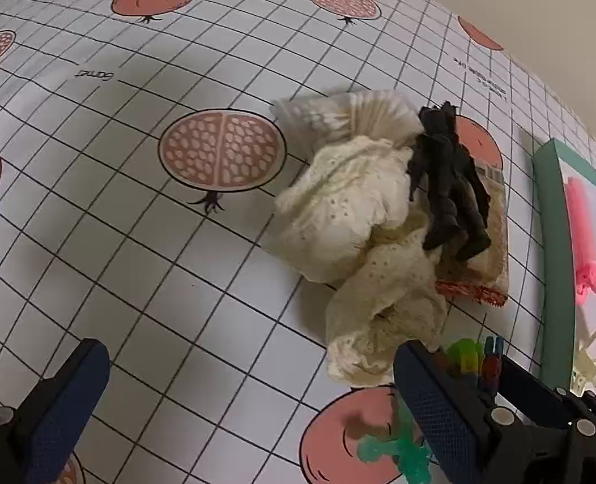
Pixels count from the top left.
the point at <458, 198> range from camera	174 mm
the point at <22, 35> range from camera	193 mm
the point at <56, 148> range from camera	169 mm
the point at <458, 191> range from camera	174 mm
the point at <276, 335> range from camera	165 mm
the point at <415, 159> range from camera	177 mm
